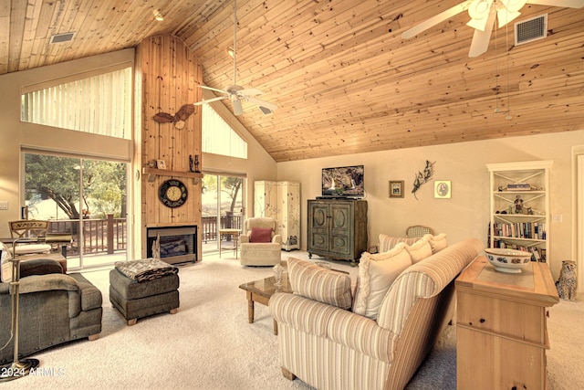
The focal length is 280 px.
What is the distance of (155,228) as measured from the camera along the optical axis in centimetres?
539

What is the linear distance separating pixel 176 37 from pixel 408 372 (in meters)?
6.54

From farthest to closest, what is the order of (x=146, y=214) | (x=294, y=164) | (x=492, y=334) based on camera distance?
(x=294, y=164), (x=146, y=214), (x=492, y=334)

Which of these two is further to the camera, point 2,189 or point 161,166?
point 161,166

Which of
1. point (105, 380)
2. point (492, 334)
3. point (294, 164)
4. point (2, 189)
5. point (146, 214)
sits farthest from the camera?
point (294, 164)

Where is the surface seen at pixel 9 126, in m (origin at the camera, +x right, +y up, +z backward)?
(-4.17, 1.01, -4.16)

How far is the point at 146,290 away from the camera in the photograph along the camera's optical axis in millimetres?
3041

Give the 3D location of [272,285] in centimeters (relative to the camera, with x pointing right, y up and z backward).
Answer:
(-21, -97, -302)

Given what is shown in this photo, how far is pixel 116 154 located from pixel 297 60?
12.4 feet

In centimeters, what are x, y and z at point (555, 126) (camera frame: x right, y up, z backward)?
(388, 101, -415)

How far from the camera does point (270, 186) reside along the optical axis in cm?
735

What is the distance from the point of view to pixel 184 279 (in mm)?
4691

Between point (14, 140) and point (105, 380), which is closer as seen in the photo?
point (105, 380)

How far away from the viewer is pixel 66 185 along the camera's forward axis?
196 inches

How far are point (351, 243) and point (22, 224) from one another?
5133 millimetres

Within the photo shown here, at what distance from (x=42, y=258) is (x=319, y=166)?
554 centimetres

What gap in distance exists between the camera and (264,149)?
7840mm

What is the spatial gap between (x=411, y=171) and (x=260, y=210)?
3713 millimetres

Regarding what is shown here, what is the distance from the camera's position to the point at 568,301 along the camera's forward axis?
12.3 feet

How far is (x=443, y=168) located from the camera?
5.28 meters

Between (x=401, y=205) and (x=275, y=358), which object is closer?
(x=275, y=358)

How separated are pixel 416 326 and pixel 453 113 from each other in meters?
3.89

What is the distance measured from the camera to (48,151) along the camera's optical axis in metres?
4.64
